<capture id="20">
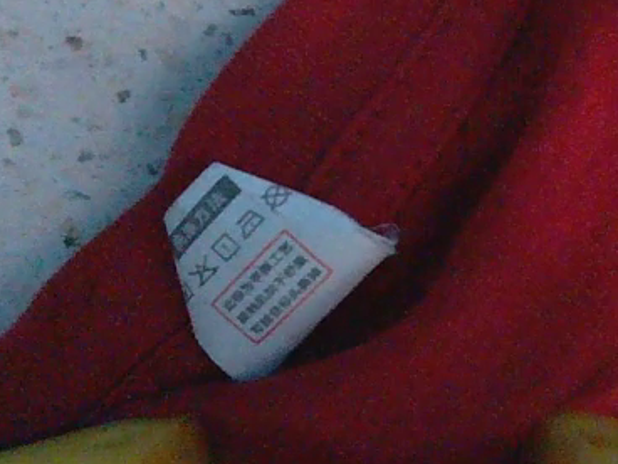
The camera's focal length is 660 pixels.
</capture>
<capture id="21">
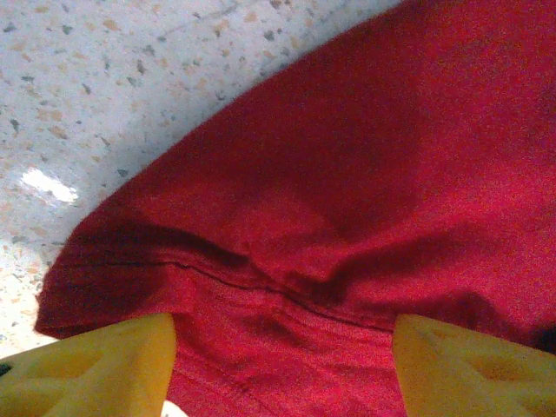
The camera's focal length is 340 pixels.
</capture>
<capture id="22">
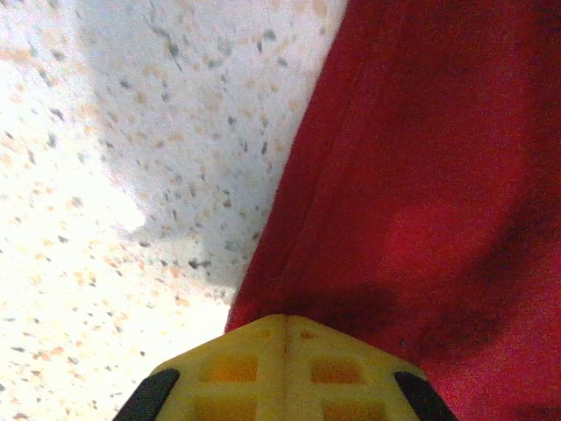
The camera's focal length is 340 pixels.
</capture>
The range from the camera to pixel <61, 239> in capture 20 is 9 cm.
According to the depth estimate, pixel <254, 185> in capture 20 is 8 cm from the camera.
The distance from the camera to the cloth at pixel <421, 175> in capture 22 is 9 cm.
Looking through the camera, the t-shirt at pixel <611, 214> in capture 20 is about 9 cm away.
